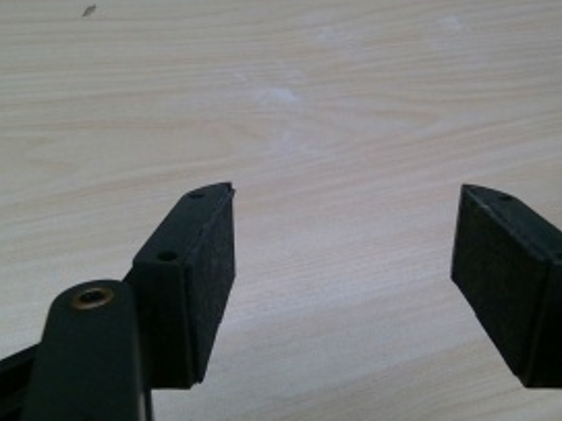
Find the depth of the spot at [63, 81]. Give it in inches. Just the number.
10.3
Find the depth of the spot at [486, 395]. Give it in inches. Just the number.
6.5
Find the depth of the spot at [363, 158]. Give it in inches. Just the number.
9.5
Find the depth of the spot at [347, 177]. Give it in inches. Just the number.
9.1
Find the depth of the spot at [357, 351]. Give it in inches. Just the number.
6.8
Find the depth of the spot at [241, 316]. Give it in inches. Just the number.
7.1
